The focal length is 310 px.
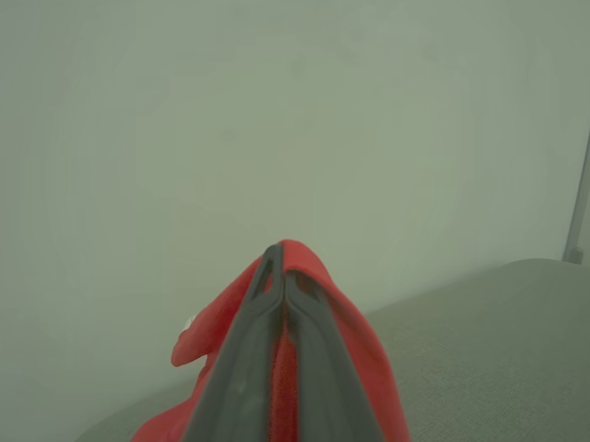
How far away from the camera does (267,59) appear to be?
1.267ft

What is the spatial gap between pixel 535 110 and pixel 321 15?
0.493 metres

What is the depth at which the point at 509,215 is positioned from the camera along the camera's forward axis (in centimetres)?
65.6

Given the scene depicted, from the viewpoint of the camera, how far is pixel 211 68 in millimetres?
361

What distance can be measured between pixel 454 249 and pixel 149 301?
561 mm

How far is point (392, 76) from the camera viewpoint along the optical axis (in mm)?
464

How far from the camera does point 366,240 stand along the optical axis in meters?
0.514

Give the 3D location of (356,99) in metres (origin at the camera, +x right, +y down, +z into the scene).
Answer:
(0.089, -0.174, 0.451)

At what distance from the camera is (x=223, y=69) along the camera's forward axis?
1.207 ft

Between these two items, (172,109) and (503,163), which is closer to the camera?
(172,109)

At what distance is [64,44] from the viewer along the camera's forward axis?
0.297 meters

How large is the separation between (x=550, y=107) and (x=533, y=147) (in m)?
0.089

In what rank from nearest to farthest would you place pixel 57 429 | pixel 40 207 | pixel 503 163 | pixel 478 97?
pixel 40 207 < pixel 57 429 < pixel 478 97 < pixel 503 163

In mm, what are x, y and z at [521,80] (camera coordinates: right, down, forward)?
(424, -263, 567)

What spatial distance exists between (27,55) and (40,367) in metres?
0.344

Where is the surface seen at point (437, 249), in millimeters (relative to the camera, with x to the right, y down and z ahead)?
(277, 56, 585)

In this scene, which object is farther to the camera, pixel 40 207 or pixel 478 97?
pixel 478 97

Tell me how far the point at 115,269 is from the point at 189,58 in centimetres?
26.0

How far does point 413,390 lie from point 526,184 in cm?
58.6

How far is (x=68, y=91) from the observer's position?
30.7 centimetres

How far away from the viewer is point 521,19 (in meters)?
0.529

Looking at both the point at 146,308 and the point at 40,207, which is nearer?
the point at 40,207

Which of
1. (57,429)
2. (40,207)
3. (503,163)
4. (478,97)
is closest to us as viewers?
(40,207)
